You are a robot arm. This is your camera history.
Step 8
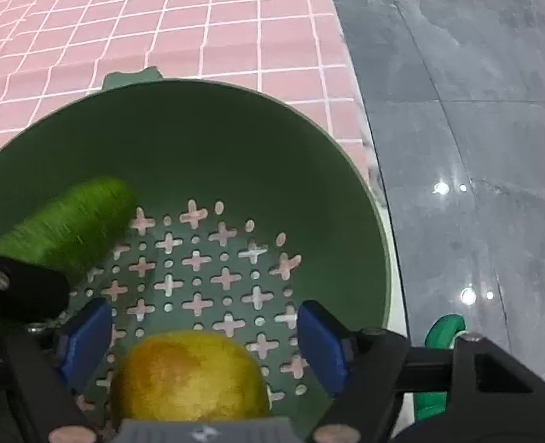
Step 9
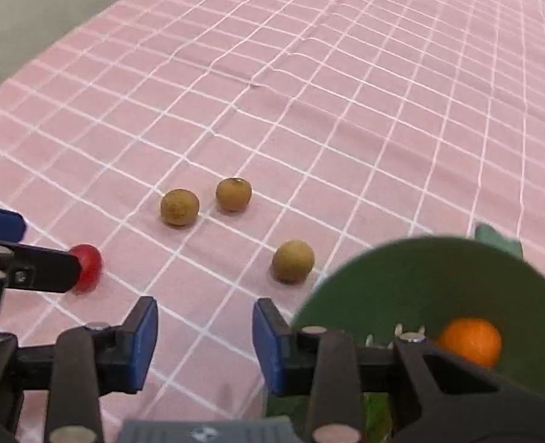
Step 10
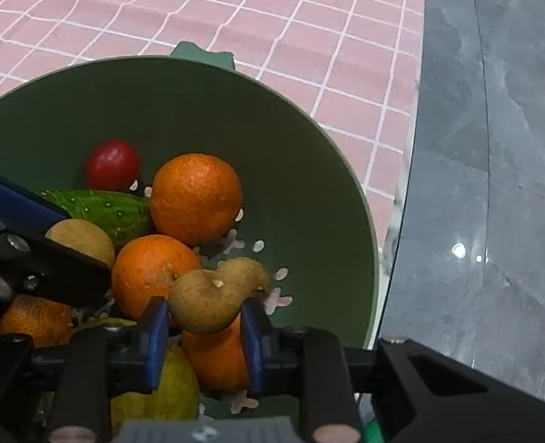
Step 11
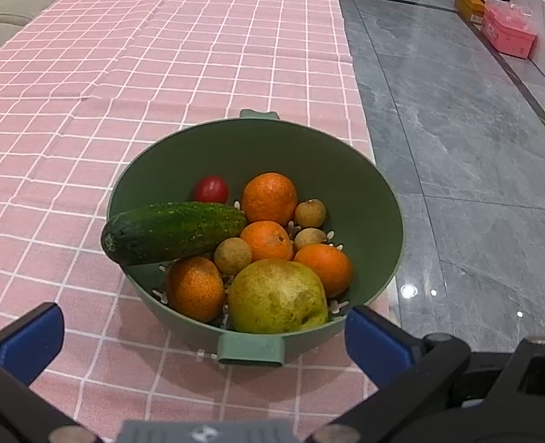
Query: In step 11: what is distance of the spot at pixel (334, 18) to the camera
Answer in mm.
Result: about 760 millimetres
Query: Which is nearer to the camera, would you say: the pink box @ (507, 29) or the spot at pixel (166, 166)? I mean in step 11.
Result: the spot at pixel (166, 166)
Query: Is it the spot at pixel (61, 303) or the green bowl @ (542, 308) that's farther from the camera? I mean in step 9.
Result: the spot at pixel (61, 303)
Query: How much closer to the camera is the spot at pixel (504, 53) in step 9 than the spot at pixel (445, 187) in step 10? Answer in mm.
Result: 281 millimetres
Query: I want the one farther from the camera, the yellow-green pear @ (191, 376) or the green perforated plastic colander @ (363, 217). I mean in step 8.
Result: the green perforated plastic colander
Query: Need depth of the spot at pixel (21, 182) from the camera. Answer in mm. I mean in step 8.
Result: about 204 millimetres
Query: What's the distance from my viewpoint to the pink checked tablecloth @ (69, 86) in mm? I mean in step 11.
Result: about 534 millimetres
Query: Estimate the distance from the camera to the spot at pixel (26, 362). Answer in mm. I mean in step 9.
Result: about 84 millimetres
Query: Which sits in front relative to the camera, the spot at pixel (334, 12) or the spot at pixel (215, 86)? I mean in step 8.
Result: the spot at pixel (215, 86)
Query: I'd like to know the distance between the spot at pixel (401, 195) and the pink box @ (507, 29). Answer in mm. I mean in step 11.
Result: about 1279 millimetres
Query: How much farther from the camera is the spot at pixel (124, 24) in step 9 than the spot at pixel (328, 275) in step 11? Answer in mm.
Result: 166 millimetres
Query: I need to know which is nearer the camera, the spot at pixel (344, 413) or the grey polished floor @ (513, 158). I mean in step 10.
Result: the spot at pixel (344, 413)
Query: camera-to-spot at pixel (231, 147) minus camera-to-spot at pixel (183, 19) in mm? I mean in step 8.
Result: about -156 millimetres
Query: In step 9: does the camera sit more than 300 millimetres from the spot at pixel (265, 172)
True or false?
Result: true
